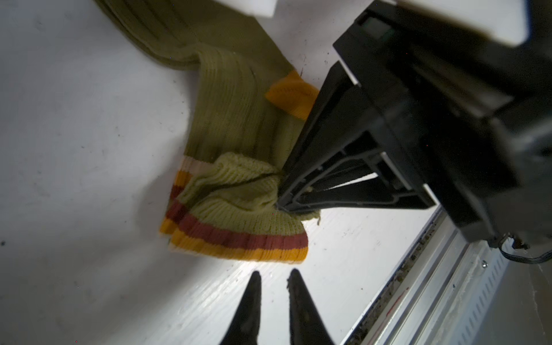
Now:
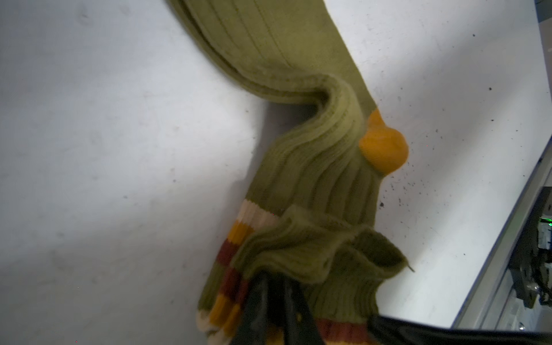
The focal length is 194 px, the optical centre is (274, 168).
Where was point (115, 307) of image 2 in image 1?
[84, 222]
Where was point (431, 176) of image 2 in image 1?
hidden
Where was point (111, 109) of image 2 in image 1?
[65, 86]
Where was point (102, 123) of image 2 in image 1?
[60, 96]
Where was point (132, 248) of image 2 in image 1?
[92, 183]
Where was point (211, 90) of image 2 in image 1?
[142, 67]
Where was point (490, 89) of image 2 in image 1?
hidden
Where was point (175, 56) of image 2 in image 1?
[110, 44]
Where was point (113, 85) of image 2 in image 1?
[65, 69]
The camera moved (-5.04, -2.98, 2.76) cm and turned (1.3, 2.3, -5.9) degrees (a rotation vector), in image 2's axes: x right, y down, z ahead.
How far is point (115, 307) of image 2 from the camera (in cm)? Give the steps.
In image 1: (84, 222)
Lens distortion: small, but non-square pixels can throw off triangulation
Depth by eye ≈ 7.3 cm
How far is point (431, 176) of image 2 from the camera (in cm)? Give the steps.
In image 1: hidden, so can't triangulate
Depth by eye ≈ 17.4 cm
